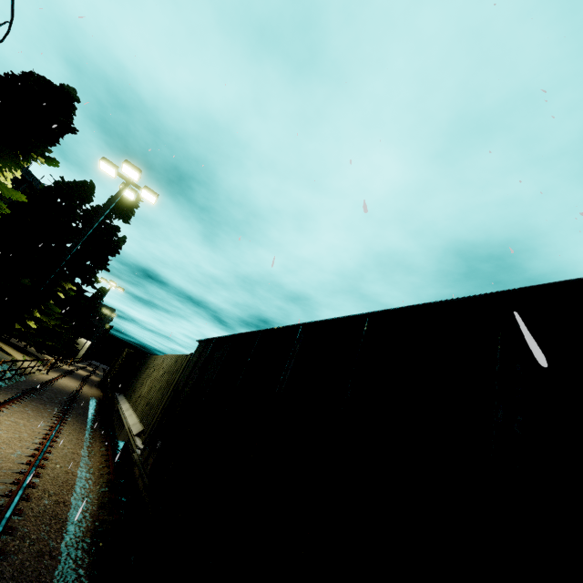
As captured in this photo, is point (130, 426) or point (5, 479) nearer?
point (5, 479)

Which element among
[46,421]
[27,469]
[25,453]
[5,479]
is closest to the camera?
[5,479]

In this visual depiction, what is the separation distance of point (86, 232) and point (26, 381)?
50.1ft

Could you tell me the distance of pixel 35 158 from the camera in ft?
31.1

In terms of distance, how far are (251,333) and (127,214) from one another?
1217 inches

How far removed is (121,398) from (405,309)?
17114 mm

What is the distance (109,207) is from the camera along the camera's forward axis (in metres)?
11.9

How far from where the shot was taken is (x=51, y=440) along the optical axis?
32.4ft

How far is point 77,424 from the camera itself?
13.7 metres

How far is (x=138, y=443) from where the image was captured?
25.6ft

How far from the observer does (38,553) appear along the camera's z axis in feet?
15.8

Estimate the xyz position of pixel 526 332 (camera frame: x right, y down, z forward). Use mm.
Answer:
(904, 160, 1123)

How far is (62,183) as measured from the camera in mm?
18922

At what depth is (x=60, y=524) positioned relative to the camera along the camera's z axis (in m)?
5.88

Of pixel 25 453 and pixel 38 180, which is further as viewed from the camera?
pixel 38 180

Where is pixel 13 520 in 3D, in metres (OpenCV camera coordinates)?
(-4.99, 4.10, 5.22)

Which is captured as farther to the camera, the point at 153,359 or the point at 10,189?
the point at 153,359

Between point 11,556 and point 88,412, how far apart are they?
53.6ft

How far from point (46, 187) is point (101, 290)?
1758 inches

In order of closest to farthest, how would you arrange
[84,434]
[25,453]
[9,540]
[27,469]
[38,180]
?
[9,540], [27,469], [25,453], [84,434], [38,180]

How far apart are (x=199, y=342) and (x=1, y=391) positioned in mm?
13769

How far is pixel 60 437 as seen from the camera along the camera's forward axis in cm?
1072

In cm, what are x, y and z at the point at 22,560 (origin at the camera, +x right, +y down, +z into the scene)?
(-413, 413, 448)
